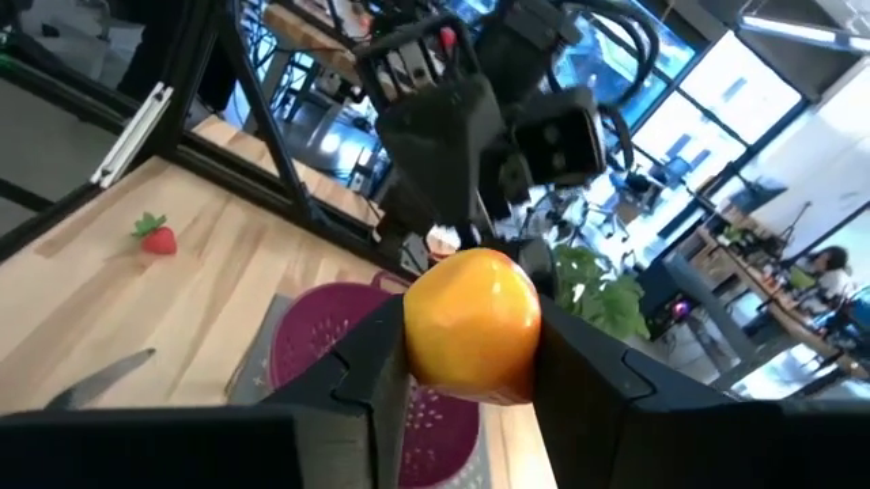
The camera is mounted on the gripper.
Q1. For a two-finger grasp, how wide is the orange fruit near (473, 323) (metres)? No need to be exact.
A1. 0.03 metres

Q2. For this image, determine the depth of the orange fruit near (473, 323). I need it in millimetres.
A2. 86 millimetres

